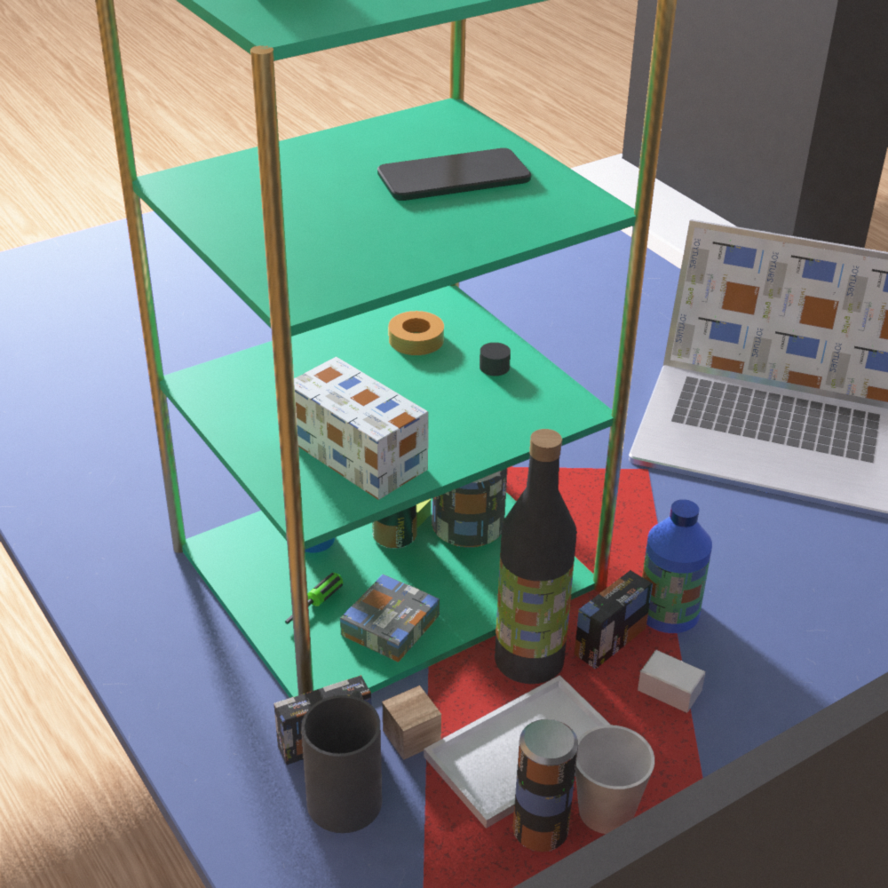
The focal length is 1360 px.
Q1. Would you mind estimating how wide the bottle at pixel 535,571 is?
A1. 7 cm.

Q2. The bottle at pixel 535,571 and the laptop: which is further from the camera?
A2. The laptop.

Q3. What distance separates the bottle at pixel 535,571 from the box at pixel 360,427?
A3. 23 cm.

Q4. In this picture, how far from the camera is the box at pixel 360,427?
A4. 128 cm.

